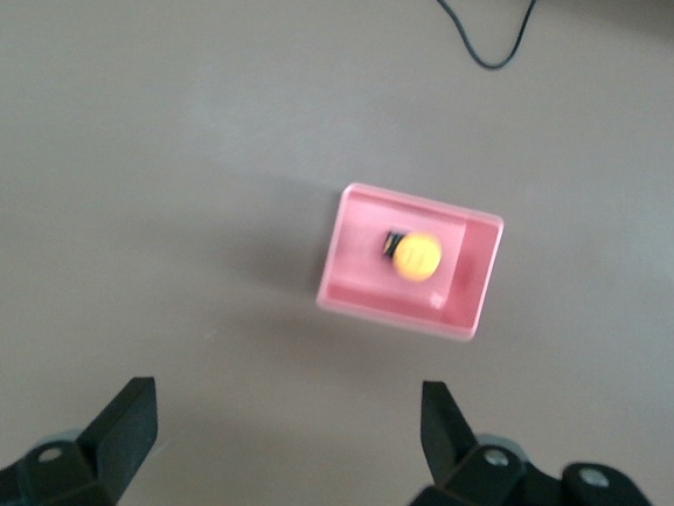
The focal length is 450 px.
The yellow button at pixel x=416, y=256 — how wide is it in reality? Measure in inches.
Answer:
1.6 inches
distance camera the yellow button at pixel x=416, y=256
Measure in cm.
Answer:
38.0 centimeters
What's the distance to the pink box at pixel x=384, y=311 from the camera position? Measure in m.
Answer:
0.426 meters
